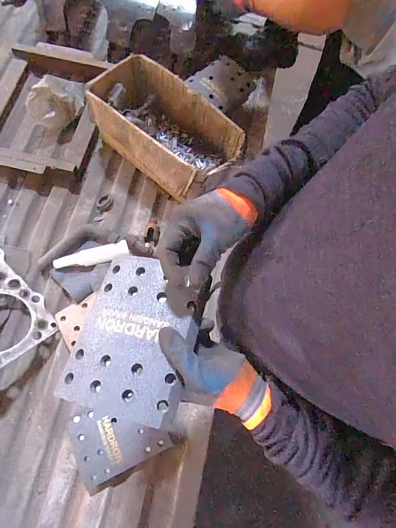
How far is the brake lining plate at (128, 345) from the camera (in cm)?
39.5
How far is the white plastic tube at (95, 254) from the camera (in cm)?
81.6
